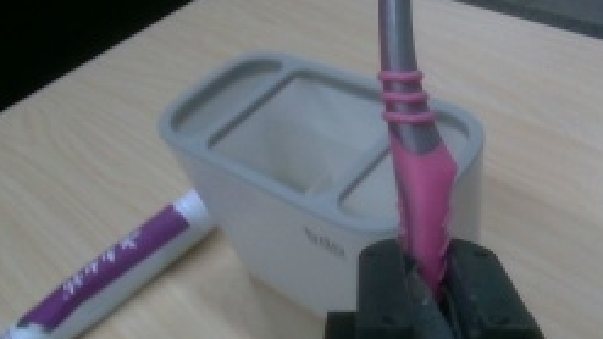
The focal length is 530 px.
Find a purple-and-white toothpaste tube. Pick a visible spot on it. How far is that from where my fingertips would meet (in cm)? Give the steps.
Where the fingertips would meet: pixel (414, 276), depth ≈ 11.2 cm
Purple-and-white toothpaste tube: pixel (137, 257), depth ≈ 32.4 cm
Forward = object depth - fingertip depth = 32.4 - 11.2 = 21.2 cm
Right of the fingertips ≈ -15.2 cm
Down from the fingertips ≈ 0.1 cm
Straight-line distance = √(forward² + right² + down²) = √(21.2² + (-15.2)² + 0.1²) = 26.1 cm
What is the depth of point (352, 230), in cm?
19.5
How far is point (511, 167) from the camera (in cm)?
35.7
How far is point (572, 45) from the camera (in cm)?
43.3
